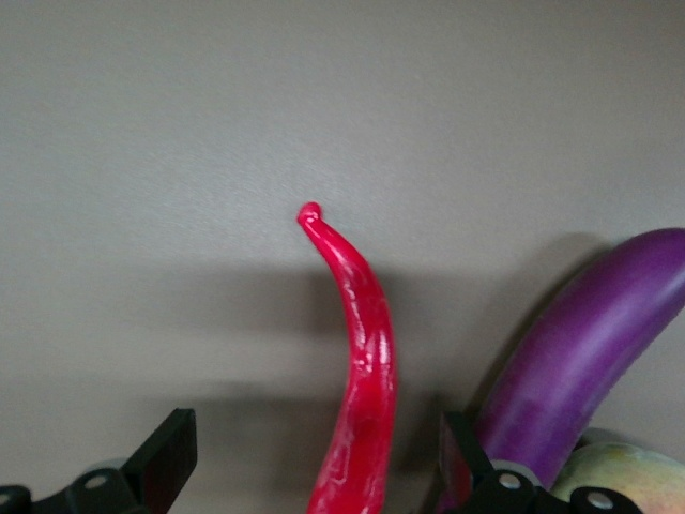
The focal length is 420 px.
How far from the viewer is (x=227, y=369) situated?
19.4 cm

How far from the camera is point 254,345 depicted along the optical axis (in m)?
0.20

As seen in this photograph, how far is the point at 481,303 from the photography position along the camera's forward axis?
201mm

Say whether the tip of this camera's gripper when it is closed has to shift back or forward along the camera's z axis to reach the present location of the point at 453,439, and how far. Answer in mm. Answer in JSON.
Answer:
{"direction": "back", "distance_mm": 34}

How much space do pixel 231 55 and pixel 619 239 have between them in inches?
8.16

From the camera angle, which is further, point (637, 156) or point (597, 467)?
point (637, 156)

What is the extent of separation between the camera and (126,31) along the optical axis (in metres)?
0.19

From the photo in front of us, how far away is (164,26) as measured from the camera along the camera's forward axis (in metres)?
0.19

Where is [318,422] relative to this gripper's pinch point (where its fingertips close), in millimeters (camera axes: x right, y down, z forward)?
(-3, 15, 33)

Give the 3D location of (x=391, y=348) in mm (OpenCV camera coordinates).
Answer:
(20, 38, 183)

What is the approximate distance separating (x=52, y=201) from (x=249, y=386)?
12.3cm

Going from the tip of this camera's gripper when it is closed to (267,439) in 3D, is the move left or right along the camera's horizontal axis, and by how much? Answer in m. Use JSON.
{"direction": "left", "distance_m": 0.027}

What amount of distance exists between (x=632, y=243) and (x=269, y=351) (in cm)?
17.6

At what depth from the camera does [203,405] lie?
194 mm

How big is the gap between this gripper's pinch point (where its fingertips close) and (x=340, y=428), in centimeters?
2.0

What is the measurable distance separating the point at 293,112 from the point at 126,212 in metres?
0.09

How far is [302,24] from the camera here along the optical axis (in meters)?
0.19

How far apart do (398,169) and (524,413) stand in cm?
12.1

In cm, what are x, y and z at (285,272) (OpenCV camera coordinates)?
(-2.8, 0.5, 19.4)

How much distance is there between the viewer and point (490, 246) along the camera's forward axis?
200 mm

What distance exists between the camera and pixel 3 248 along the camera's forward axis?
18.6 cm

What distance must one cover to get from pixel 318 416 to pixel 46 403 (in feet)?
0.41

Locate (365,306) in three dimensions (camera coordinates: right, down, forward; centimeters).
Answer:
(0.9, 2.0, 18.2)
